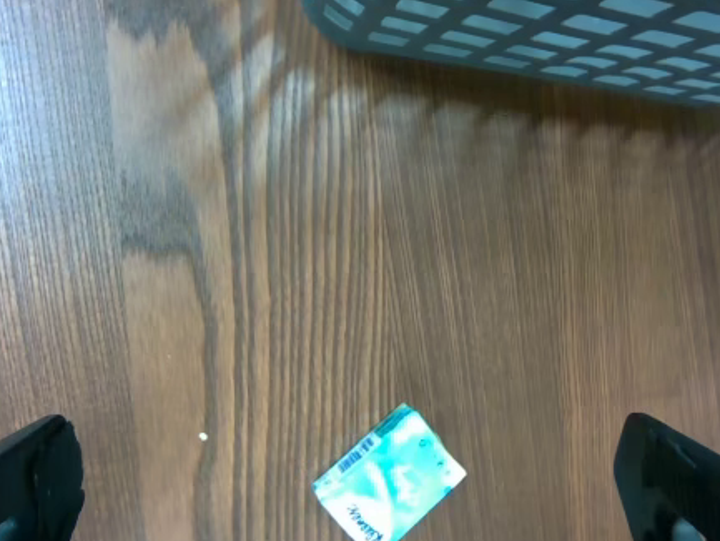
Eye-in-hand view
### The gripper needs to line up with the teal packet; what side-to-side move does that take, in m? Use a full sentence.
The side-to-side move that centers the gripper on the teal packet is 0.029 meters to the right.

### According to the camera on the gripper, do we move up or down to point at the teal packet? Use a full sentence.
In image space, the end effector points at the teal packet after moving down.

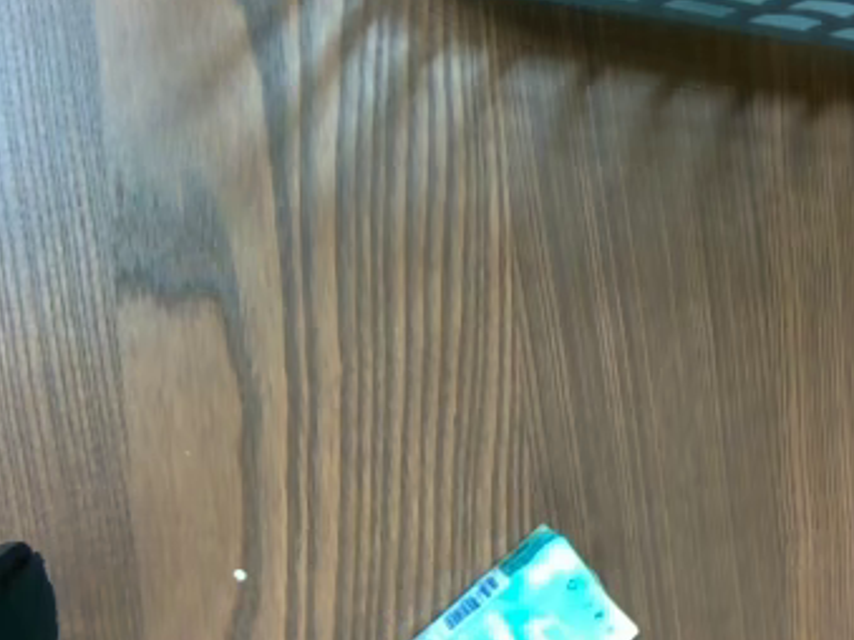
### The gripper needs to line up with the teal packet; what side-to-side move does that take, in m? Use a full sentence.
The side-to-side move that centers the gripper on the teal packet is 0.029 meters to the right.

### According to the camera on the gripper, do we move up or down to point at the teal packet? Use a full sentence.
In image space, the end effector points at the teal packet after moving down.

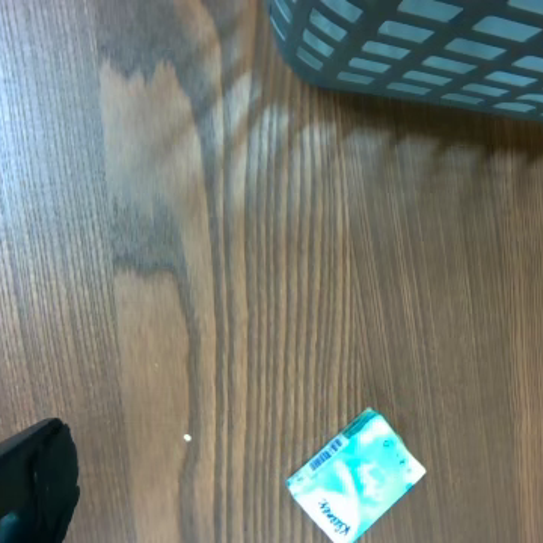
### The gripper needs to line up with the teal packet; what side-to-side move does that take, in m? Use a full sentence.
The side-to-side move that centers the gripper on the teal packet is 0.029 meters to the right.

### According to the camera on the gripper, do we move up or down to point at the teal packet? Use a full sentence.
In image space, the end effector points at the teal packet after moving down.

